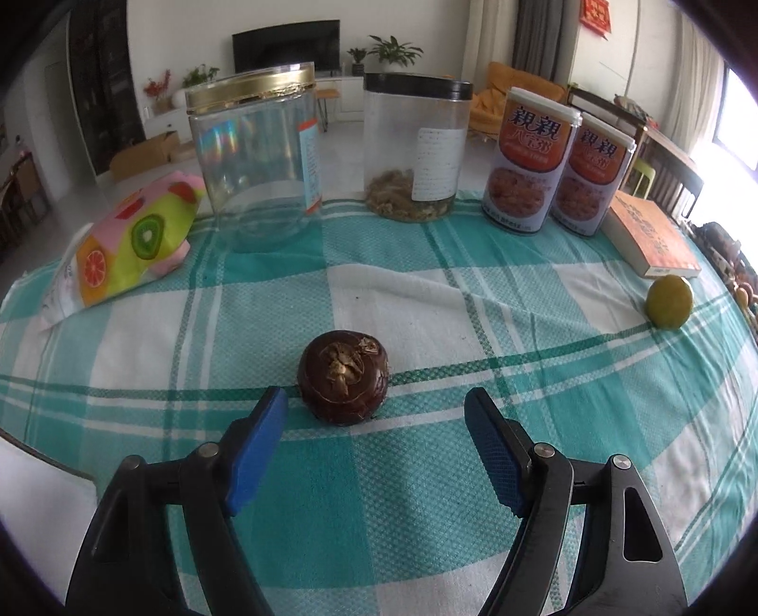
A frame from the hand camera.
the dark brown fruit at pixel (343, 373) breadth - 4 cm
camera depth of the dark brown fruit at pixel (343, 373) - 12 cm
